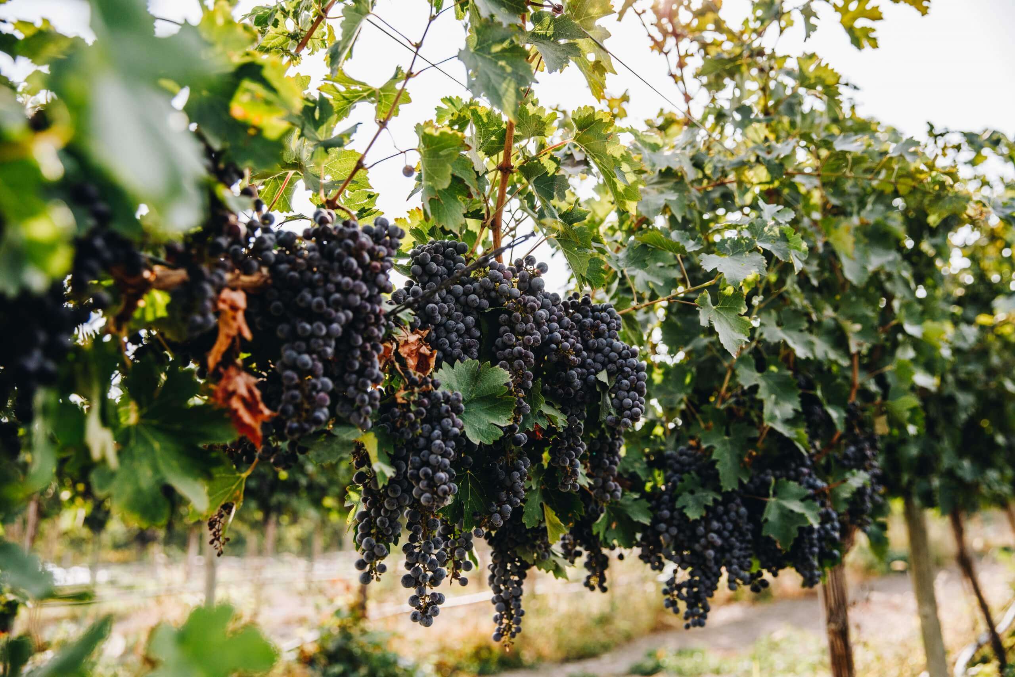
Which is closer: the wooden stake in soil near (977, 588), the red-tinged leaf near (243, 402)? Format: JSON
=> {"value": "red-tinged leaf"}
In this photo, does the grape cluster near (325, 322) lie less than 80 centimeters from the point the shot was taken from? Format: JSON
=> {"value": true}
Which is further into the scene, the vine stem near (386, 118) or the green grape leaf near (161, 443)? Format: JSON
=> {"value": "vine stem"}
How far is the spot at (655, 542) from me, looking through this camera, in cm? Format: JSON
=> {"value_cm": 111.3}
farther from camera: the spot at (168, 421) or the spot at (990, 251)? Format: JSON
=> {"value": "spot at (990, 251)"}
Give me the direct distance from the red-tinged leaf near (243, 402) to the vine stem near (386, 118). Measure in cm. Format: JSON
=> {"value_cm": 33.9}
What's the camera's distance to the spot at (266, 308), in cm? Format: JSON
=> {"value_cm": 60.1}
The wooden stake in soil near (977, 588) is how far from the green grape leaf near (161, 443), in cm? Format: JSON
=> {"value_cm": 271.4}
